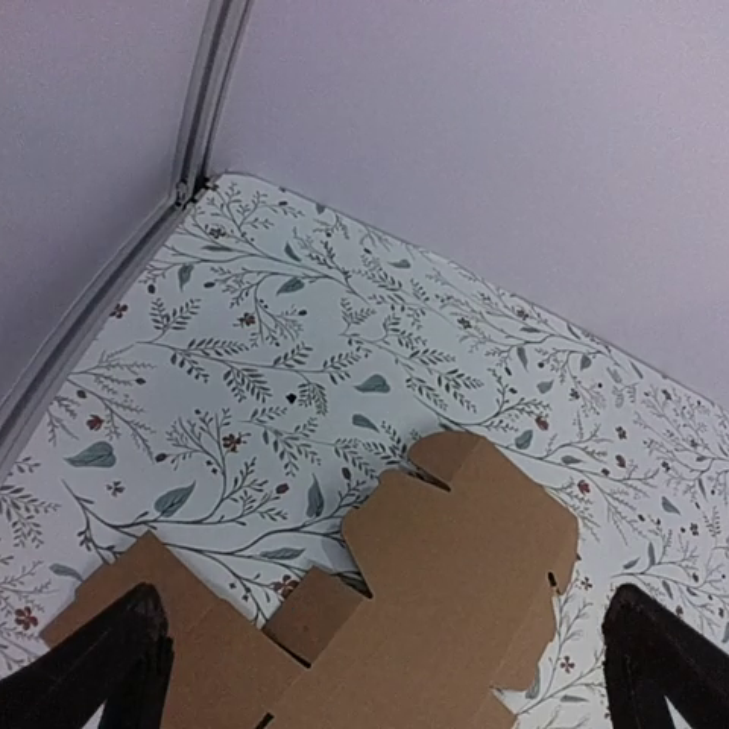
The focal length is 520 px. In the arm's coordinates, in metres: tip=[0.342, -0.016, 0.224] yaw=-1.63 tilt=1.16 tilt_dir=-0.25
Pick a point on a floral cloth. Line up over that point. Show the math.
Floral cloth: pixel (289, 342)
Going straight down, the gripper lands at: (235, 674)
Offset right in the picture ≈ 0.011 m
Offset up in the picture ≈ 0.259 m
Picture right, in the arm's axes = (cos(yaw), sin(yaw)) = (cos(-1.63), sin(-1.63)) = (-0.059, -0.998)
Picture up, in the arm's axes = (-sin(yaw), cos(yaw)) = (0.998, -0.059)
Move = offset right × picture right + offset up × picture up = 0.011 × (-0.059, -0.998) + 0.259 × (0.998, -0.059) = (0.258, -0.026) m
Target = tip + move = (0.342, -0.016) + (0.258, -0.026) = (0.600, -0.042) m
Distance to move = √(0.258² + (-0.026)²) = 0.259 m
Lined up before the move (within 0.02 m)? 0.259 ≥ 0.02, so no
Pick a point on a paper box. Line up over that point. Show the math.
Paper box: pixel (465, 550)
Going straight down, the gripper lands at: (235, 674)
Offset right in the picture ≈ 0.146 m
Offset up in the picture ≈ 0.094 m
Picture right, in the arm's axes = (cos(yaw), sin(yaw)) = (cos(-1.63), sin(-1.63)) = (-0.059, -0.998)
Picture up, in the arm's axes = (-sin(yaw), cos(yaw)) = (0.998, -0.059)
Move = offset right × picture right + offset up × picture up = 0.146 × (-0.059, -0.998) + 0.094 × (0.998, -0.059) = (0.085, -0.151) m
Target = tip + move = (0.342, -0.016) + (0.085, -0.151) = (0.427, -0.167) m
Distance to move = √(0.085² + (-0.151)²) = 0.173 m
Lined up before the move (within 0.02 m)? 0.173 ≥ 0.02, so no
